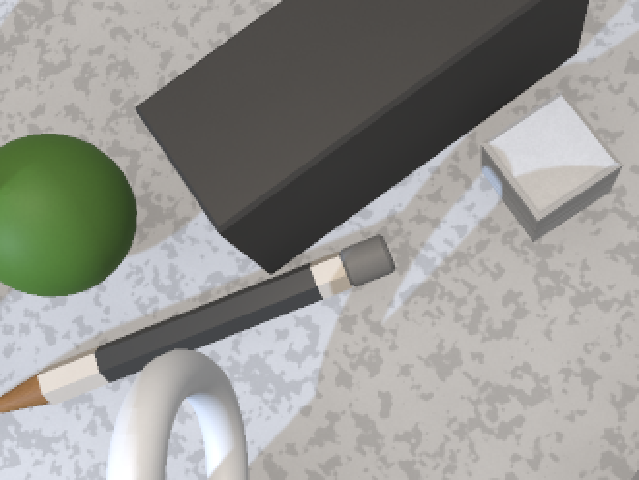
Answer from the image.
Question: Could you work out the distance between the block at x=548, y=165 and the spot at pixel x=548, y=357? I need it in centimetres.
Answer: They're about 4.9 centimetres apart.

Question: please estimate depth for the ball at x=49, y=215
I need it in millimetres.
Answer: 195 millimetres or so.

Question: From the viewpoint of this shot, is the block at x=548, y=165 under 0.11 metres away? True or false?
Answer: False

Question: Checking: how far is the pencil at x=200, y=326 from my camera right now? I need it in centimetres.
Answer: 21.2 centimetres or so.

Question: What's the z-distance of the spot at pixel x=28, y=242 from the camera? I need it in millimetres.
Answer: Roughly 195 millimetres from the viewpoint.

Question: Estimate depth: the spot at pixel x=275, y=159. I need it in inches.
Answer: I'd say 7.1 inches.

